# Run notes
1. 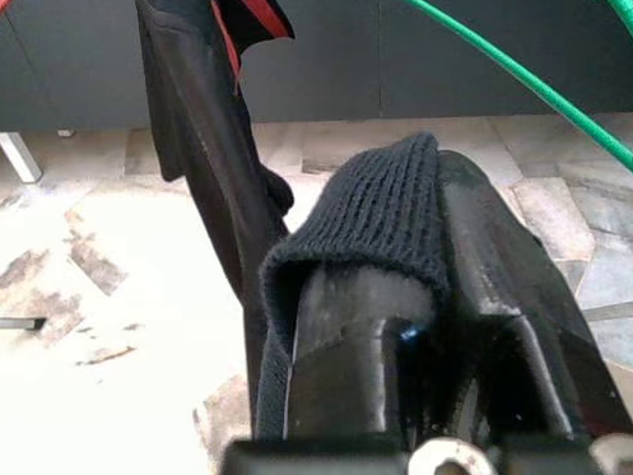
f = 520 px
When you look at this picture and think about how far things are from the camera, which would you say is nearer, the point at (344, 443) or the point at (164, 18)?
point at (344, 443)
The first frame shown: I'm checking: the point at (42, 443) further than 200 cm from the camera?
No
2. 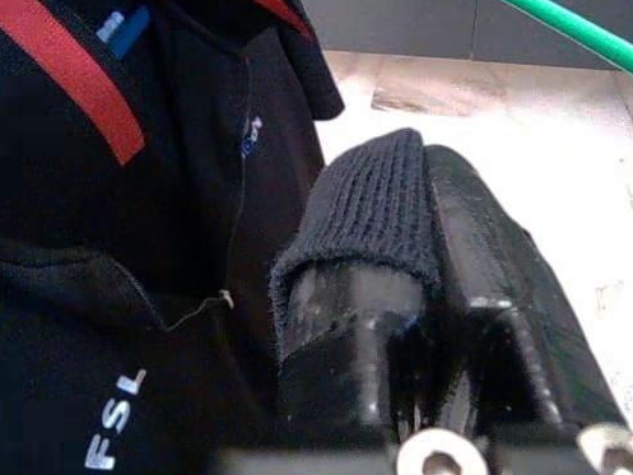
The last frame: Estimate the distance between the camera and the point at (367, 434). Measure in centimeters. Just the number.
6.1
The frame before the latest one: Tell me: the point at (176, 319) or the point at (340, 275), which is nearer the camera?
point at (340, 275)
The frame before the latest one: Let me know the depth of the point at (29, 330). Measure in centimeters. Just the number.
109.1
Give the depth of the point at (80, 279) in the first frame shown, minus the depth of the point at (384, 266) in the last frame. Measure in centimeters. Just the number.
111.9
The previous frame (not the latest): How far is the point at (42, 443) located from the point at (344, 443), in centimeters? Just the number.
102.6
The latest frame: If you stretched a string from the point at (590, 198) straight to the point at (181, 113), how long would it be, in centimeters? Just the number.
96.2
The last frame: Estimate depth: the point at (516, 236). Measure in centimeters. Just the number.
6.8
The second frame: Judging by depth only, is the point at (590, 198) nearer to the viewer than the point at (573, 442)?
No
